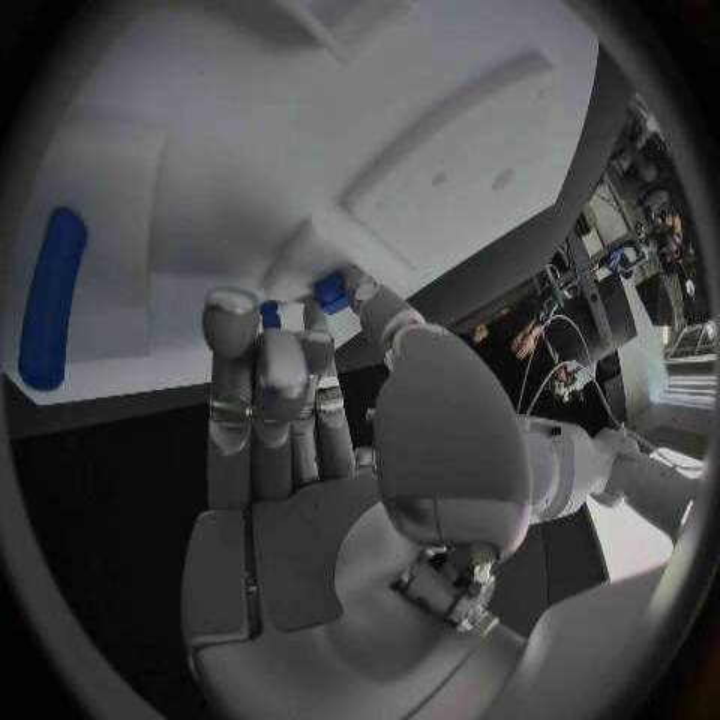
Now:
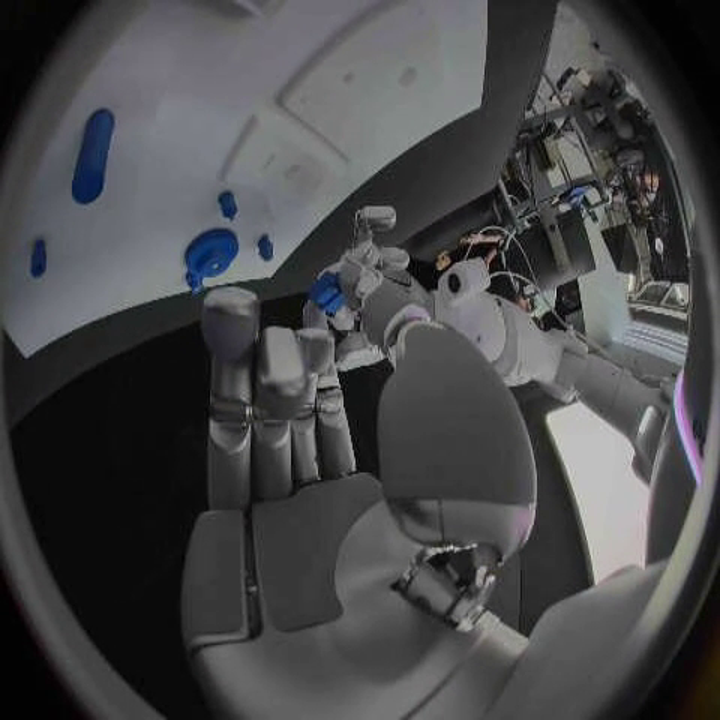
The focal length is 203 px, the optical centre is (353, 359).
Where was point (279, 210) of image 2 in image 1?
[329, 315]
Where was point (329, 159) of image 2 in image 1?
[392, 268]
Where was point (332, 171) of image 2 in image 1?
[393, 279]
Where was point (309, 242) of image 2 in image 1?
[356, 336]
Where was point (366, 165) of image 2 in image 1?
[429, 270]
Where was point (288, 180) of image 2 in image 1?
hidden
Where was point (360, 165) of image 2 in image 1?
[423, 271]
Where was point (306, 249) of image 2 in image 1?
[352, 342]
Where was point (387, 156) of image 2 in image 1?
[452, 260]
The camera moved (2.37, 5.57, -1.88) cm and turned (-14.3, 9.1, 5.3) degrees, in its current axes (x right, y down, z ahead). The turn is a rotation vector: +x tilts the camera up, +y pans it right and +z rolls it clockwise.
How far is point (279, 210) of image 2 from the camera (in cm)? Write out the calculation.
In image 1: (329, 315)
Lens distortion: too large to triangulate
Depth by eye ≈ 19.6 cm
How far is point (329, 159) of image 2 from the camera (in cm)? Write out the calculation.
In image 1: (392, 268)
Lens distortion: too large to triangulate
Depth by eye ≈ 15.7 cm
